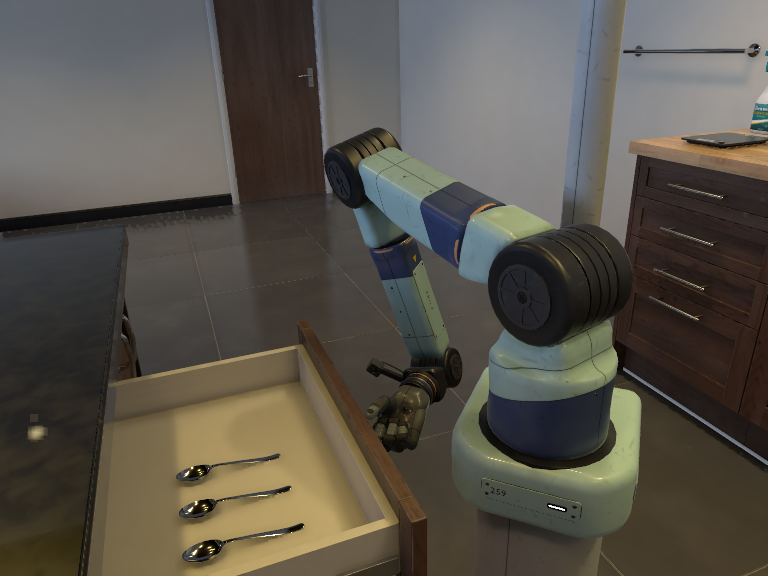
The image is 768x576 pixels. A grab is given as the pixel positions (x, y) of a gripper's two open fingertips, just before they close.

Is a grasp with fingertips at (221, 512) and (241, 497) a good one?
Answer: No

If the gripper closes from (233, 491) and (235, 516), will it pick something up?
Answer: Yes

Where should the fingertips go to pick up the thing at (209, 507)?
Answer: [[221, 496], [238, 514]]

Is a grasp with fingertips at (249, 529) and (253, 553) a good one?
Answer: Yes

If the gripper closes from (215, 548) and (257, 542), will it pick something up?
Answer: No

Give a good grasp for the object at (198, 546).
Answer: [[236, 530], [237, 562]]

